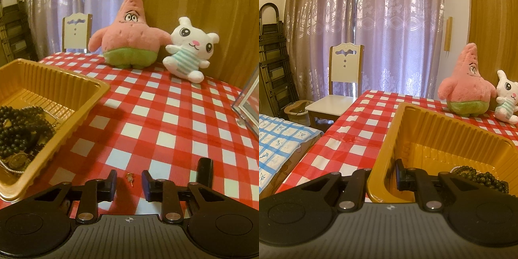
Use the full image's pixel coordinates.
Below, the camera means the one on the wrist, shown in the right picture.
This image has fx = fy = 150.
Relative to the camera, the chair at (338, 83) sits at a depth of 147 centimeters.
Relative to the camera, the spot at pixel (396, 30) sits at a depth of 113 centimeters.
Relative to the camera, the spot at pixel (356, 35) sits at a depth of 120 centimeters.
